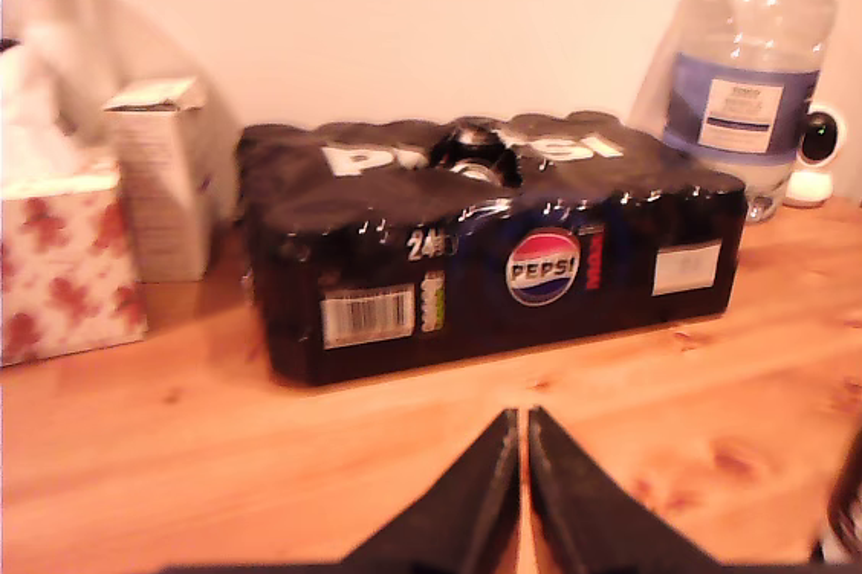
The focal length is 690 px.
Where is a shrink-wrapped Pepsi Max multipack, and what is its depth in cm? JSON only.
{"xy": [491, 248], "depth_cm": 48.8}
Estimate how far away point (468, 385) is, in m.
0.500
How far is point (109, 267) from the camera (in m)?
0.490
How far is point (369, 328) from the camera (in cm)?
47.4
